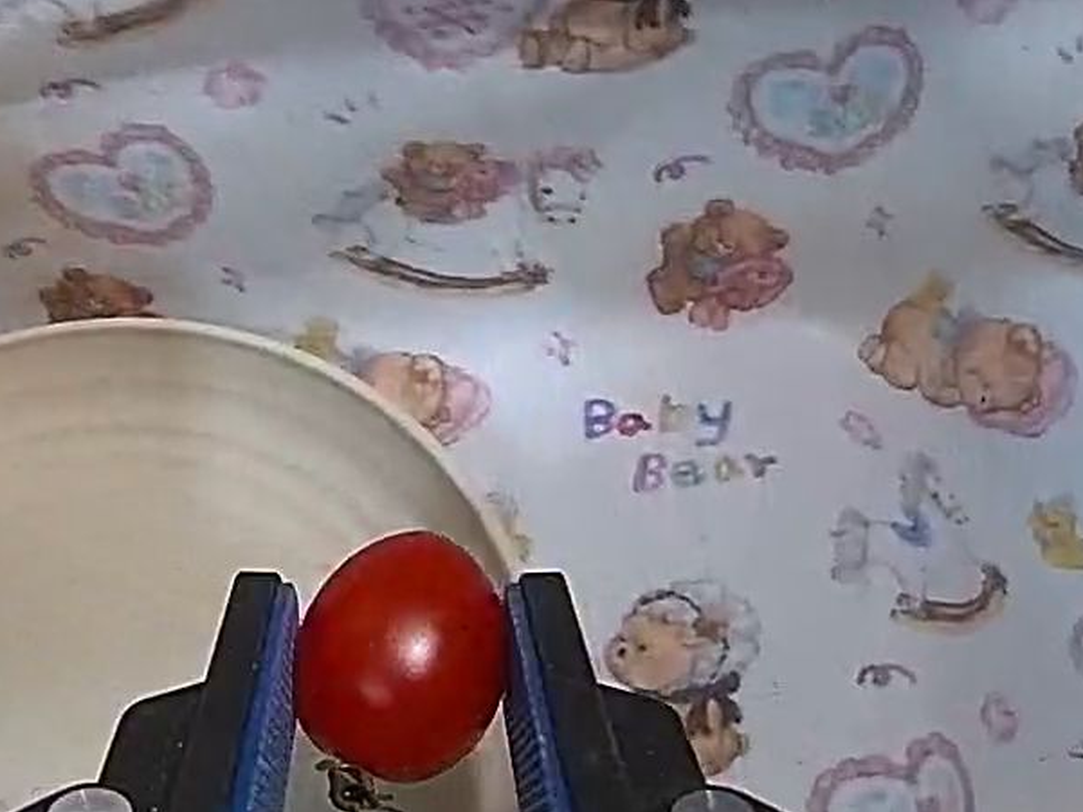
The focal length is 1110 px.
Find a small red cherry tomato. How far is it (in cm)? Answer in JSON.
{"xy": [402, 645], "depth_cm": 10.8}
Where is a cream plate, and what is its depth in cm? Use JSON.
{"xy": [152, 458], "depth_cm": 22.0}
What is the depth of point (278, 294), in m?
0.227
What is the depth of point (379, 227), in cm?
21.2
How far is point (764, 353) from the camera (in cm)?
22.2
